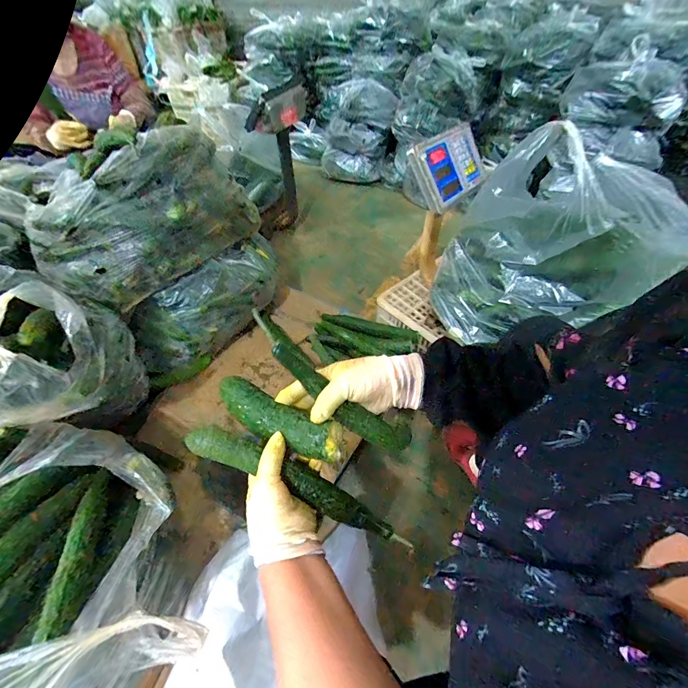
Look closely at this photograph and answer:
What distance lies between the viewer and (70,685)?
0.33 meters

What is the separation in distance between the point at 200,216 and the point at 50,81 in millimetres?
1123

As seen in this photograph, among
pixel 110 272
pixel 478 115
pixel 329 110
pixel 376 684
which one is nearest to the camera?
pixel 376 684

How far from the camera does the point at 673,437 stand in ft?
0.58

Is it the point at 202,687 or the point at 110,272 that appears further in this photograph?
the point at 110,272

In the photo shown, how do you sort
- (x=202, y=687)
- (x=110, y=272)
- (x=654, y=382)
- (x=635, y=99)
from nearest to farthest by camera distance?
(x=654, y=382) < (x=202, y=687) < (x=110, y=272) < (x=635, y=99)

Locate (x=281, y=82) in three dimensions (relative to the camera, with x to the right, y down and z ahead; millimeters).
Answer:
(-362, -1516, 1941)

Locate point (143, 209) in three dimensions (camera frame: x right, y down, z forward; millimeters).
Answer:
(-394, -265, 659)

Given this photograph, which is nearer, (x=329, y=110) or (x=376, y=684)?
(x=376, y=684)

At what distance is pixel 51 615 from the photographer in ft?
1.15

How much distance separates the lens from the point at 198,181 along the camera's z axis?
735 mm

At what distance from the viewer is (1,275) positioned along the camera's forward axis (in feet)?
2.06

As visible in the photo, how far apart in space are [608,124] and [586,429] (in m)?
1.61

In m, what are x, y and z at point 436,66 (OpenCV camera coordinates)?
(0.390, -1.174, 1.414)

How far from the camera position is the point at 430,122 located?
5.312ft

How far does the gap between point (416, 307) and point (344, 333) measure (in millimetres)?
245

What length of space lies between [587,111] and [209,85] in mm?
1870

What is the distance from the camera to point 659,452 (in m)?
0.18

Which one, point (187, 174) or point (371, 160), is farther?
point (371, 160)

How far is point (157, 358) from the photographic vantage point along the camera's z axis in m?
0.77

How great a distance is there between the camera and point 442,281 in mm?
766

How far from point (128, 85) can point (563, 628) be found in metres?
1.89

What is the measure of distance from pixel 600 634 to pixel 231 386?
1.397ft
